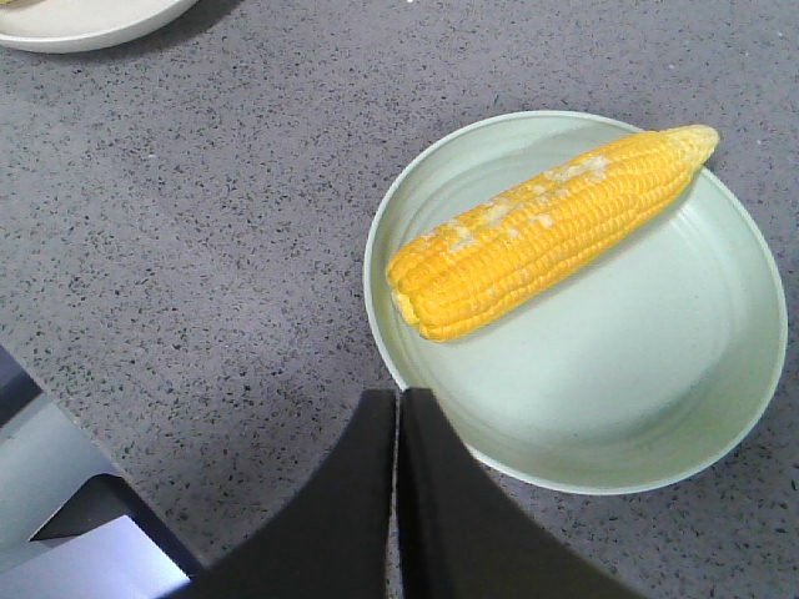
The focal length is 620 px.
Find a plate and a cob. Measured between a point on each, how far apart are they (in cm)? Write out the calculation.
Plate: at (617, 383), depth ≈ 28.6 cm
Cob: at (462, 275), depth ≈ 26.4 cm
Difference in the image plane ≈ 8.9 cm
Depth difference = 28.6 − 26.4 = 2.2 cm
Straight-line distance = √(difference in the image plane² + depth difference²) = √(8.9² + 2.2²) = 9.2 cm
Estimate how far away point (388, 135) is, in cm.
34.7
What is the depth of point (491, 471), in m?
0.269
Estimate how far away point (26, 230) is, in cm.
31.3
